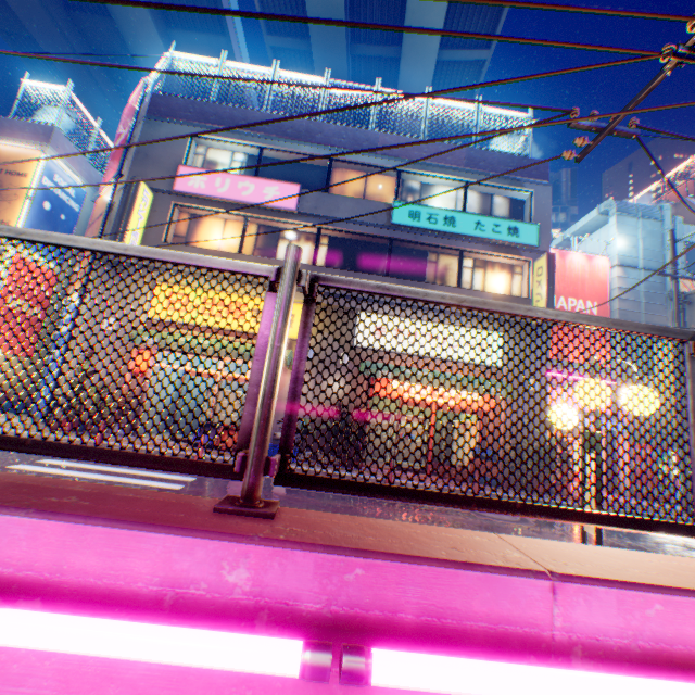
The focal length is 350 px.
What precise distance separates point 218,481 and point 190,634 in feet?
23.6

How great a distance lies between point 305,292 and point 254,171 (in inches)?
565

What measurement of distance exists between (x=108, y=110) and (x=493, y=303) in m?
40.0

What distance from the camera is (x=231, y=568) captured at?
124 centimetres

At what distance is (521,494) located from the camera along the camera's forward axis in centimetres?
1020

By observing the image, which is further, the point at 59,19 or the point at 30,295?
the point at 59,19

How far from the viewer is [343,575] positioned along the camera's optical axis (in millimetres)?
1261

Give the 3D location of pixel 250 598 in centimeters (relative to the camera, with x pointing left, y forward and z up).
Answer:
(34, 123, -89)

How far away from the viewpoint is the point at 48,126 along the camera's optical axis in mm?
15984

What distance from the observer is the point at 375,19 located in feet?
67.4

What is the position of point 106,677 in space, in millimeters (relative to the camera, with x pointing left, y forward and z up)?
(798, 1153, -1094)

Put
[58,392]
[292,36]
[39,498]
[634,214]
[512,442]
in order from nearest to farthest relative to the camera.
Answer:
[39,498]
[512,442]
[58,392]
[634,214]
[292,36]

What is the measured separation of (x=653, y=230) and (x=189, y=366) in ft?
66.9

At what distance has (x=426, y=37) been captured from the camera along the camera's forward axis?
19688mm

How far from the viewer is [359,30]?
21.3 m

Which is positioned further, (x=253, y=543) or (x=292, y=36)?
(x=292, y=36)

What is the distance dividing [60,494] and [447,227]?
13881mm

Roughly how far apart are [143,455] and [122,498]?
0.93 feet

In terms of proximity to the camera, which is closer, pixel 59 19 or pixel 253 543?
pixel 253 543

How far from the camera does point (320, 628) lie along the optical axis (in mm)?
1224

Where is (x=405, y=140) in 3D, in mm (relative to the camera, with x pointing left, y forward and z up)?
(-2334, 13961, 8311)

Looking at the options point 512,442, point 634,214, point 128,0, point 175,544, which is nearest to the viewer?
point 175,544

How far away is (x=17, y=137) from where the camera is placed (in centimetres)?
1577
